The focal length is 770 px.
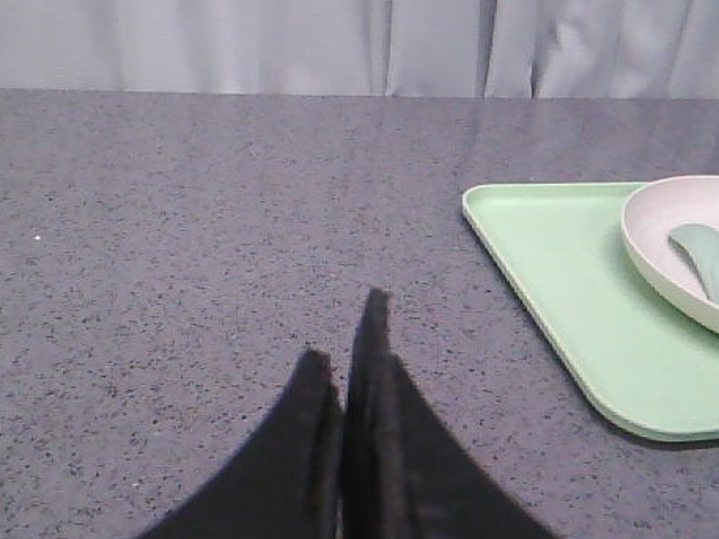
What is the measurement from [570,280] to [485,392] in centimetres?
13.1

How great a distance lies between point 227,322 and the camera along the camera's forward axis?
0.434m

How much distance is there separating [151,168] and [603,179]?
37.0 cm

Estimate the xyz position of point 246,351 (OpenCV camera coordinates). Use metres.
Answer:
(-0.061, 0.044, 0.415)

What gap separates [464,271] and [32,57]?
46.1 cm

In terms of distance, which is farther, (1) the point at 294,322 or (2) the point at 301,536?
(1) the point at 294,322

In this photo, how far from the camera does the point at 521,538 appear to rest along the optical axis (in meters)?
0.072

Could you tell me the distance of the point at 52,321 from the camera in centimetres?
42.3

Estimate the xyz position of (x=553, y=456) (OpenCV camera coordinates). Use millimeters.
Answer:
(91, 88, 368)

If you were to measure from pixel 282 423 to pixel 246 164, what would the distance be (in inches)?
21.13

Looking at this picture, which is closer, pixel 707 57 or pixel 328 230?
pixel 328 230

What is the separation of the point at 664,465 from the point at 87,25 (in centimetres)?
60.0

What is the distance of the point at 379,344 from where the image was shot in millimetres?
115

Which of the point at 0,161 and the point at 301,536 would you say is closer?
the point at 301,536

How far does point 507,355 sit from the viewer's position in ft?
1.410

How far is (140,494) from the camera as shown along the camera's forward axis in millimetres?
329

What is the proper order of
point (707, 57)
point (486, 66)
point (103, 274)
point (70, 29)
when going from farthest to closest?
point (707, 57) → point (486, 66) → point (70, 29) → point (103, 274)

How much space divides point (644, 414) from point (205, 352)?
22.7 centimetres

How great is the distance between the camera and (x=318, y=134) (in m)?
0.680

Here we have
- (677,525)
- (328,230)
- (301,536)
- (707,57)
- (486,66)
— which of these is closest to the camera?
(301,536)

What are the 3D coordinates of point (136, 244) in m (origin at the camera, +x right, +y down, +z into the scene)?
(-0.144, -0.016, 0.499)

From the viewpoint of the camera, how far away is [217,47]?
0.728 m

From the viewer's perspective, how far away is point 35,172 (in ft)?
1.879
